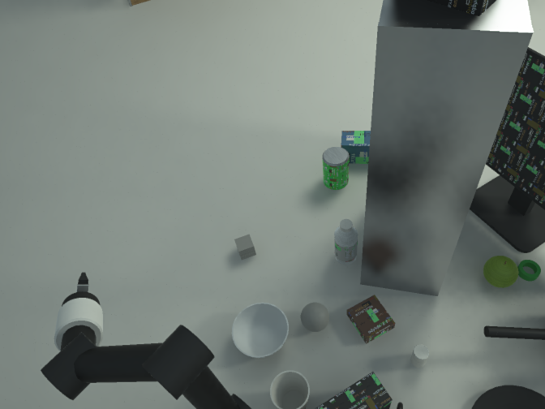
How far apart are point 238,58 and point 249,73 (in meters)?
0.116

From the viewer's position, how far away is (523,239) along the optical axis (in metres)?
1.130

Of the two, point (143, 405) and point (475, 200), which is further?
point (475, 200)

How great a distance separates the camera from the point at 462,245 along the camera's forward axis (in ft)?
3.784

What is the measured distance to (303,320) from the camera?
1.030m

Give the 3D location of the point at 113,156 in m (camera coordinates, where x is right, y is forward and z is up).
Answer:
(-0.520, 1.515, 0.158)

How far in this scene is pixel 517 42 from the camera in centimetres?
55.0

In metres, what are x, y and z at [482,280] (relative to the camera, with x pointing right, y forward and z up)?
(0.513, 1.087, -0.185)

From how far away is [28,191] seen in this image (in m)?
1.460

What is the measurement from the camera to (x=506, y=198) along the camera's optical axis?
1214mm

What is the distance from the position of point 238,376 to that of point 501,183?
0.870 meters

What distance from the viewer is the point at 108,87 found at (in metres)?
1.758

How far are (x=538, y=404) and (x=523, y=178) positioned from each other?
1.697 feet

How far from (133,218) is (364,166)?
69.7 cm

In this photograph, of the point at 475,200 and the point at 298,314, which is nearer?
the point at 298,314

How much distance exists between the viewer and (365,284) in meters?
1.115

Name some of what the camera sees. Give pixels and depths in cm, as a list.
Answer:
- ball [315, 316]: 101.6 cm
- bowl [259, 329]: 107.7 cm
- bottle [345, 243]: 108.3 cm
